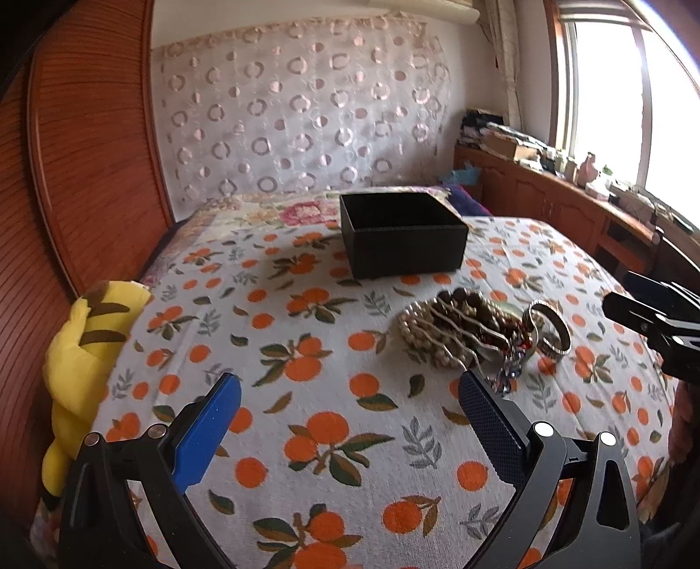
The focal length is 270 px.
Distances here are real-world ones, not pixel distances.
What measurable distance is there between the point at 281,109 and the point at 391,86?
86.3 centimetres

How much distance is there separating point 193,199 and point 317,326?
7.358 feet

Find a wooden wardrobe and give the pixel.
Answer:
(66, 175)

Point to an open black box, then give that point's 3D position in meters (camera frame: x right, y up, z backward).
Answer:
(403, 234), at (0.053, 0.062, -0.258)

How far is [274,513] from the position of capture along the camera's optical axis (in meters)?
0.11

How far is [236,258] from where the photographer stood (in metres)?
0.34

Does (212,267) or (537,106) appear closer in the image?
(212,267)

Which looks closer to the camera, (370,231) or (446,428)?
(446,428)

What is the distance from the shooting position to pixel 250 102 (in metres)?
1.52

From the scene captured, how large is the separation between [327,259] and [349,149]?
1937 mm

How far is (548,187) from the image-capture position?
114.3 cm

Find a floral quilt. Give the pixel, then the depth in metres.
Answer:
(280, 215), 1.169 metres

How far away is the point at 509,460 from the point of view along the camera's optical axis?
2.37 inches

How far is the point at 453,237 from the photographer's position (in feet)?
0.88

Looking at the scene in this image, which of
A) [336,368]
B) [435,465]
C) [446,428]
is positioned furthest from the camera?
[336,368]

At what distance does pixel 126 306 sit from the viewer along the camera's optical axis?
15.23 inches

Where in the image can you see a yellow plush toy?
[83, 350]

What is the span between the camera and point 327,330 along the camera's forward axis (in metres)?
0.23

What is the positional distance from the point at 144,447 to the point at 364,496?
0.12 meters

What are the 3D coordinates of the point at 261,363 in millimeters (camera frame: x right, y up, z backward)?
(-71, -53, -203)

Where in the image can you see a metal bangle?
[549,328]

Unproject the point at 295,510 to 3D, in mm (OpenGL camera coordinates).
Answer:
(-31, -122, -117)
